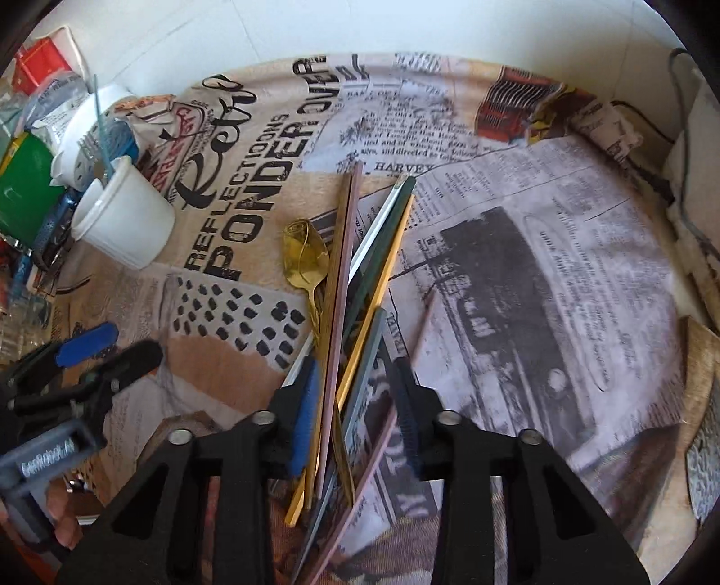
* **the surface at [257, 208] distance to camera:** 21.6 centimetres
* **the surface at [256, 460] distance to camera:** 6.1 centimetres
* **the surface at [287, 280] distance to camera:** 18.5 centimetres
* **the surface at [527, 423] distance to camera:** 12.2 centimetres
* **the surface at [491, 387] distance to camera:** 13.4 centimetres
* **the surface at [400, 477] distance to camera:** 12.7 centimetres
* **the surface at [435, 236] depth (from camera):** 17.3 centimetres
